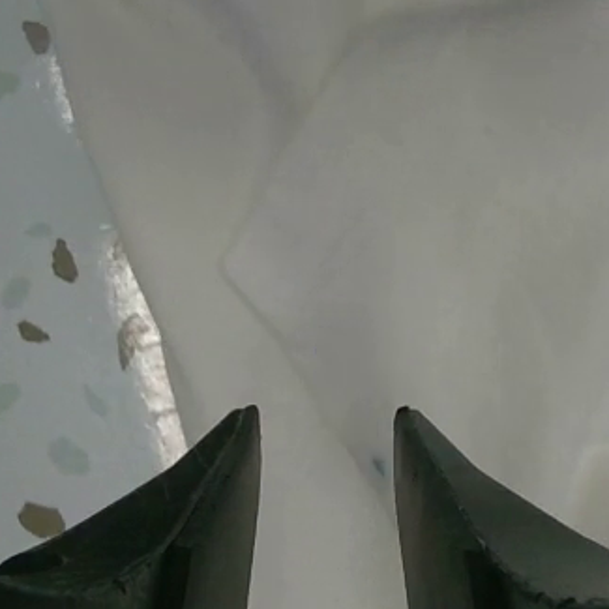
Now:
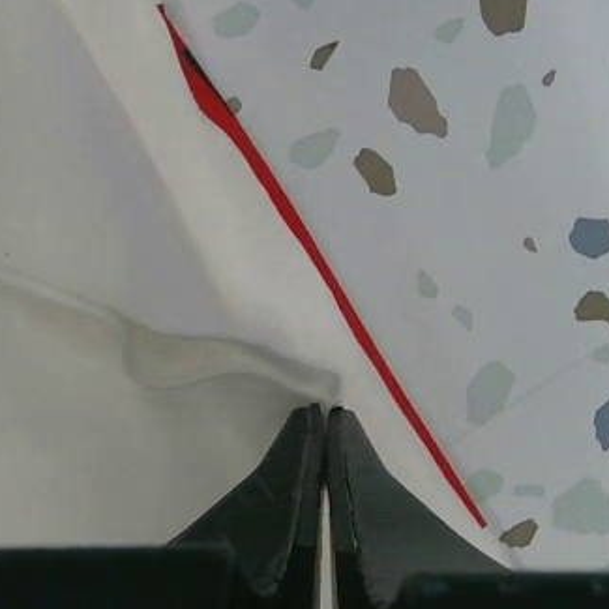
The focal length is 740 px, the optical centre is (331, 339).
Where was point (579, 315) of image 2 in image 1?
out of view
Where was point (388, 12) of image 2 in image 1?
out of view
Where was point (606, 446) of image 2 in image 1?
out of view
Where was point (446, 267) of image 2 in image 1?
out of view
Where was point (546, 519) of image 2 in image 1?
out of view
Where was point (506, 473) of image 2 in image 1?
out of view
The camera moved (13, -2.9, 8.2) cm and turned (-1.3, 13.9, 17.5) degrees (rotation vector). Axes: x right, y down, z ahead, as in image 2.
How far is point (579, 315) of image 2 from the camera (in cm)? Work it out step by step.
Same point in image 1: out of view, so can't triangulate
Depth ≈ 21.4 cm
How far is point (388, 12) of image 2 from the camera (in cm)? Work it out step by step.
Same point in image 1: out of view, so can't triangulate
Depth ≈ 18.4 cm
